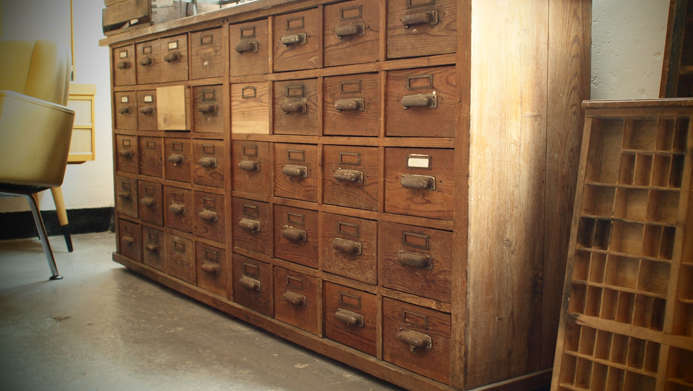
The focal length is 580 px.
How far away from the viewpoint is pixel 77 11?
13.3 feet

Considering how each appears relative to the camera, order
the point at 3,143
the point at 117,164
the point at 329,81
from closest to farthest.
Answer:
the point at 329,81 → the point at 3,143 → the point at 117,164

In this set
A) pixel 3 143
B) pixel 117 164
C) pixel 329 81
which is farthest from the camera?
pixel 117 164

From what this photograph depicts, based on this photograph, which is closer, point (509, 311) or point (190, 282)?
point (509, 311)

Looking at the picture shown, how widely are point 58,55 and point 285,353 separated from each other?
6.80 feet

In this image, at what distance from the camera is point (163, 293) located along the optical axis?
2710 mm

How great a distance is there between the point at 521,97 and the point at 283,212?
92 cm

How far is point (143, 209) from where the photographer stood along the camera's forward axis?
9.69 ft

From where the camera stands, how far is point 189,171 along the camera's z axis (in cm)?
256

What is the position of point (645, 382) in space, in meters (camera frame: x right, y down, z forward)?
(0.68, 0.42, 1.30)

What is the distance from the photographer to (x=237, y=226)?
2.28 meters

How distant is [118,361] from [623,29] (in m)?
1.90

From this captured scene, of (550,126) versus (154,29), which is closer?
(550,126)

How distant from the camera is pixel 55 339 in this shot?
2.10 metres

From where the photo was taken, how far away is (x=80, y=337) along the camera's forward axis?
83.6 inches

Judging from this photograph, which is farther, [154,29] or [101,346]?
[154,29]

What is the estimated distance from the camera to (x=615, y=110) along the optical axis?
134 cm

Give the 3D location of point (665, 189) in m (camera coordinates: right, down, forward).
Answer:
(0.71, -0.01, 1.26)

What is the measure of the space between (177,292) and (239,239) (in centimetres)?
66

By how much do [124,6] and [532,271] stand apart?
2.46 metres

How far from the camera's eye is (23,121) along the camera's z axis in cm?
266

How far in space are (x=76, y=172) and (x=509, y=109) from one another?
354cm

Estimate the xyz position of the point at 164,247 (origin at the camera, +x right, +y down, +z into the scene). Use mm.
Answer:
(-868, 248, 2795)
